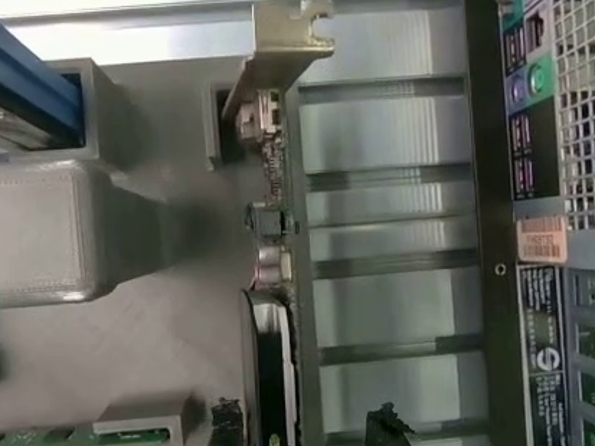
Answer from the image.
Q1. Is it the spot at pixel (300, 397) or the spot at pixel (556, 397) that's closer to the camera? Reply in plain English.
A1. From the camera's viewpoint, the closer of the spot at pixel (300, 397) and the spot at pixel (556, 397) is the spot at pixel (300, 397).

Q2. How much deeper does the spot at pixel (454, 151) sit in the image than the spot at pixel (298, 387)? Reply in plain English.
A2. The additional distance from the camera to the spot at pixel (454, 151), beyond the spot at pixel (298, 387), is 8.7cm.

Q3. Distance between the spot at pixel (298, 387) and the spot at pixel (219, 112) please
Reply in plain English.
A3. The straight-line distance between the spot at pixel (298, 387) and the spot at pixel (219, 112) is 12.6cm.

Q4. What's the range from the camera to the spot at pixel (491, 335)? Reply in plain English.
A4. From where the picture was taken, the spot at pixel (491, 335) is about 24.8cm away.

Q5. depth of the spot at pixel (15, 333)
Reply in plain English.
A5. In camera coordinates, the spot at pixel (15, 333) has a depth of 24.2cm.

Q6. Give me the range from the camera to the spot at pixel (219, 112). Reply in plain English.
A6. From the viewpoint of this photo, the spot at pixel (219, 112) is 24.6cm away.

